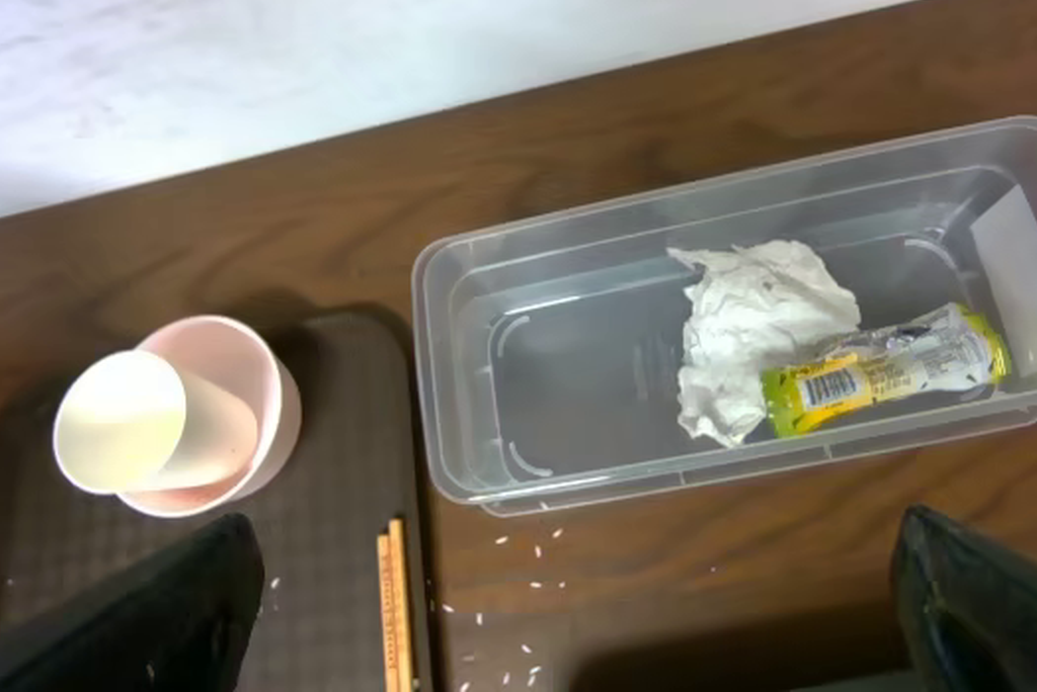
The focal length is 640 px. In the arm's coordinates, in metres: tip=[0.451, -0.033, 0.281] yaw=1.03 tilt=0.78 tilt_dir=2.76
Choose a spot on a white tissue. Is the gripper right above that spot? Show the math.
White tissue: pixel (773, 305)
Where the gripper would land: (642, 562)
Offset right in the picture ≈ 0.079 m
Offset up in the picture ≈ 0.138 m
Picture right, in the arm's axes = (cos(yaw), sin(yaw)) = (cos(1.03), sin(1.03)) = (0.515, 0.857)
Picture up, in the arm's axes = (-sin(yaw), cos(yaw)) = (-0.857, 0.515)
Move = offset right × picture right + offset up × picture up = 0.079 × (0.515, 0.857) + 0.138 × (-0.857, 0.515) = (-0.078, 0.139) m
Goal = tip + move = (0.451, -0.033) + (-0.078, 0.139) = (0.373, 0.106) m
Length of the move = √((-0.078)² + 0.139²) = 0.159 m
Lined up (within 0.02 m)? 0.159 ≥ 0.02, so no
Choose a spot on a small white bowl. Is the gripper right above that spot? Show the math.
Small white bowl: pixel (206, 345)
Where the gripper would land: (642, 562)
Offset right in the picture ≈ -0.265 m
Offset up in the picture ≈ 0.125 m
Picture right, in the arm's axes = (cos(yaw), sin(yaw)) = (cos(1.03), sin(1.03)) = (0.515, 0.857)
Picture up, in the arm's axes = (-sin(yaw), cos(yaw)) = (-0.857, 0.515)
Move = offset right × picture right + offset up × picture up = -0.265 × (0.515, 0.857) + 0.125 × (-0.857, 0.515) = (-0.244, -0.163) m
Goal = tip + move = (0.451, -0.033) + (-0.244, -0.163) = (0.207, -0.196) m
Length of the move = √((-0.244)² + (-0.163)²) = 0.293 m
Lined up (within 0.02 m)? 0.293 ≥ 0.02, so no
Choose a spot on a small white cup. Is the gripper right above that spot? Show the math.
Small white cup: pixel (155, 433)
Where the gripper would land: (642, 562)
Offset right in the picture ≈ -0.250 m
Offset up in the picture ≈ 0.061 m
Picture right, in the arm's axes = (cos(yaw), sin(yaw)) = (cos(1.03), sin(1.03)) = (0.515, 0.857)
Picture up, in the arm's axes = (-sin(yaw), cos(yaw)) = (-0.857, 0.515)
Move = offset right × picture right + offset up × picture up = -0.250 × (0.515, 0.857) + 0.061 × (-0.857, 0.515) = (-0.181, -0.183) m
Goal = tip + move = (0.451, -0.033) + (-0.181, -0.183) = (0.270, -0.216) m
Length of the move = √((-0.181)² + (-0.183)²) = 0.257 m
Lined up (within 0.02 m)? 0.257 ≥ 0.02, so no
